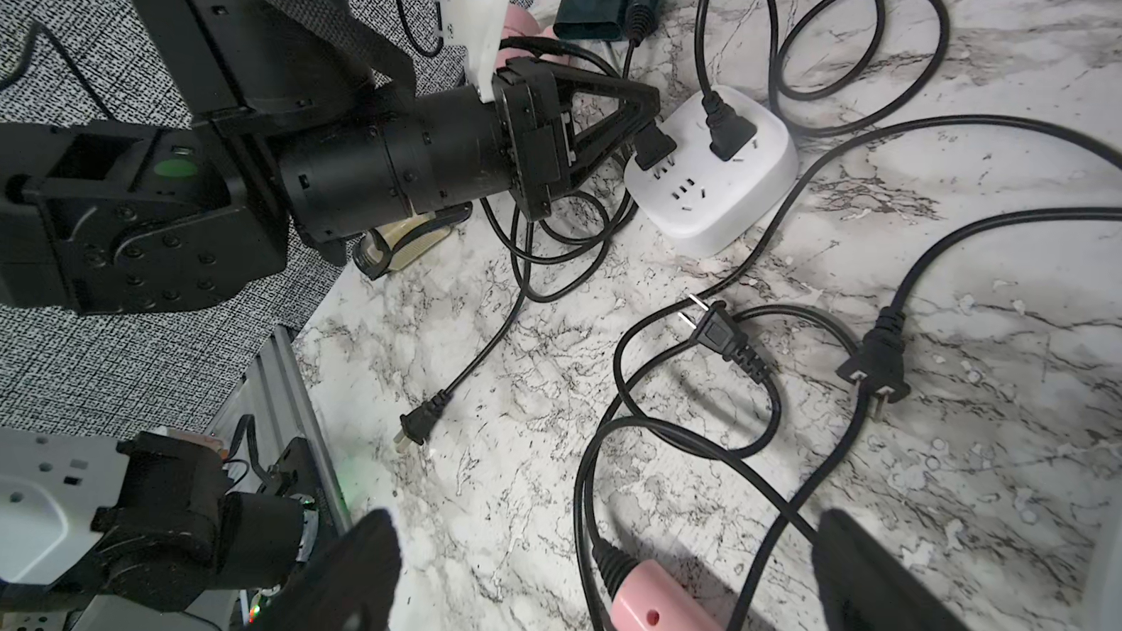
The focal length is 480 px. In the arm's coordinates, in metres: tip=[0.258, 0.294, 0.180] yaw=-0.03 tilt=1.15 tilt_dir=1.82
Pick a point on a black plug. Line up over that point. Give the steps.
Black plug: at (655, 148)
Where the gripper would land: (809, 592)
Offset right in the picture ≈ -0.030 m
Offset up in the picture ≈ 0.223 m
Picture right, in the arm's axes = (cos(yaw), sin(yaw)) = (cos(-0.03), sin(-0.03)) = (1.000, -0.030)
Picture up, in the arm's axes = (-sin(yaw), cos(yaw)) = (0.030, 1.000)
Move = offset right × picture right + offset up × picture up = -0.030 × (1.000, -0.030) + 0.223 × (0.030, 1.000) = (-0.023, 0.224) m
Target = tip + move = (0.258, 0.294) + (-0.023, 0.224) = (0.235, 0.518) m
Length of the move = √((-0.023)² + 0.224²) = 0.225 m
Lined up to begin with (within 0.02 m)? 0.225 ≥ 0.02, so no
